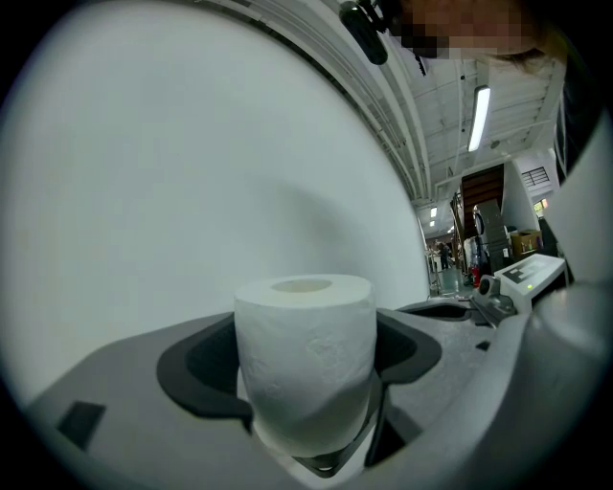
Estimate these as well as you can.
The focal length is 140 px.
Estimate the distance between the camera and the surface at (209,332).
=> Around 0.067 m
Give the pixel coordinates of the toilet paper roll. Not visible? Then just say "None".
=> (304,363)
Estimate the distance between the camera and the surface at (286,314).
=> Around 0.063 m
